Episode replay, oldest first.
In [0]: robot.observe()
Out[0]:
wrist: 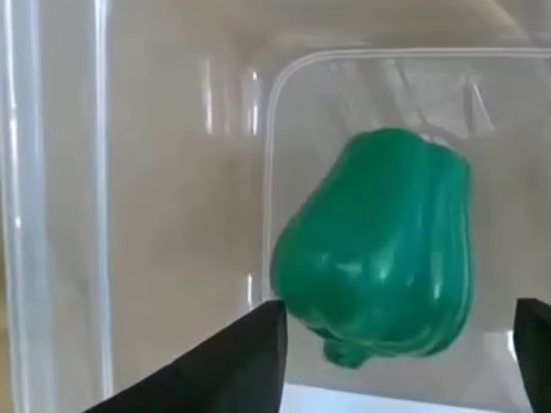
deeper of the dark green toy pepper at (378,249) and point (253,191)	Point (253,191)
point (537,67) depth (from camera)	129 millimeters
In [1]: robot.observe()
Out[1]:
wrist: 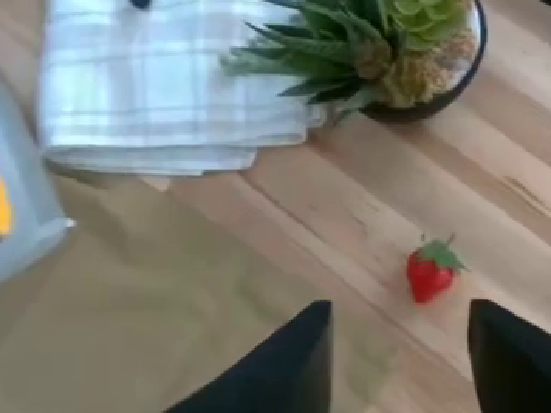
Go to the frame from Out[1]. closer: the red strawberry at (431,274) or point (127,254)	The red strawberry at (431,274)
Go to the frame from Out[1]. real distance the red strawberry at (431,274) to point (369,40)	148 millimeters
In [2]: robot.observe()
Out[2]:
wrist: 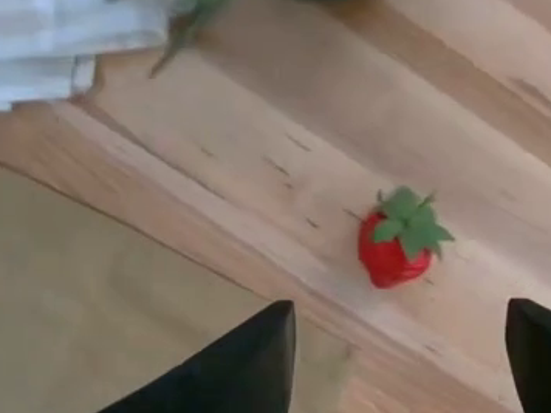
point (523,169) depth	212 millimeters
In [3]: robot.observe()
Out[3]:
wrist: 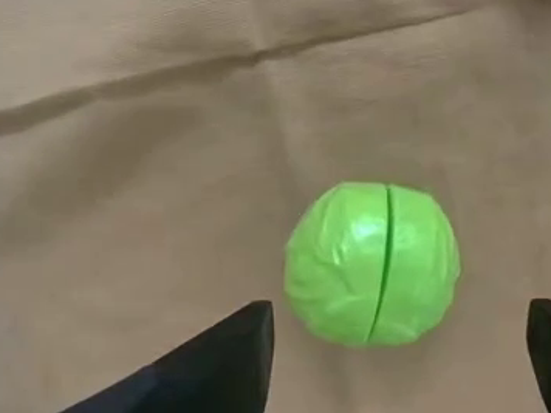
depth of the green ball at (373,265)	126 millimeters
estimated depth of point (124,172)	173 millimeters
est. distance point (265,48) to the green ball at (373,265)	74 millimeters
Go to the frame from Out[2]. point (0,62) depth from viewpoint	228 millimeters
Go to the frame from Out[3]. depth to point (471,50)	148 millimeters
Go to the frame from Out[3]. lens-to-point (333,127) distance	160 millimeters
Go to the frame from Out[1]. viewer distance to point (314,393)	81 millimeters
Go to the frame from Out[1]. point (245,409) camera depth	62 millimeters
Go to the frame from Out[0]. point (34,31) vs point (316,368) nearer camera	Point (316,368)
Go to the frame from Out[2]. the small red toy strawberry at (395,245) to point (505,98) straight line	82 millimeters
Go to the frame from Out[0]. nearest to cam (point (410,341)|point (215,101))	Point (410,341)
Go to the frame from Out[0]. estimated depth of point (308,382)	160 millimeters
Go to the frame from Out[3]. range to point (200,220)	175 millimeters
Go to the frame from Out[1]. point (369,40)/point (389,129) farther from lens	Point (389,129)
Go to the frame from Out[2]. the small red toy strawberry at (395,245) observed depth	203 millimeters
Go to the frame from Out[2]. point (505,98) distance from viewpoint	209 millimeters
